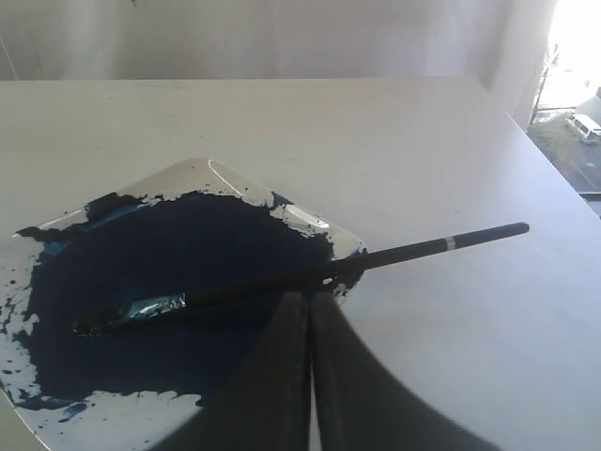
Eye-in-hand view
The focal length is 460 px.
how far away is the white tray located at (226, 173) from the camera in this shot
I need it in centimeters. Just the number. 44.3
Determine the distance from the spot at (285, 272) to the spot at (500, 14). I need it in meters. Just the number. 0.627
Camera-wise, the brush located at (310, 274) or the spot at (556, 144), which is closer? brush located at (310, 274)
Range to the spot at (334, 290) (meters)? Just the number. 0.322
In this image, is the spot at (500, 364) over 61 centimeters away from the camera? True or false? False
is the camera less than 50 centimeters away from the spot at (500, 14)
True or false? False
